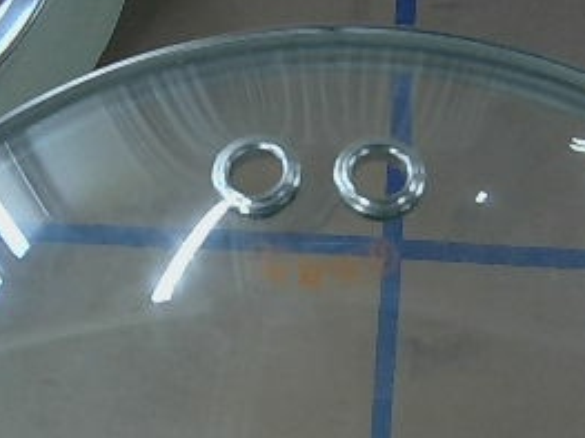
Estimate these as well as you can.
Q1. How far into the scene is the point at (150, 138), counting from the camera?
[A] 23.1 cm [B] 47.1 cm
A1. A

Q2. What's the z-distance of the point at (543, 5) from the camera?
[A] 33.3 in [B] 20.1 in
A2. B

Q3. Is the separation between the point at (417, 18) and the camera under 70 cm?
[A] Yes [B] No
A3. A

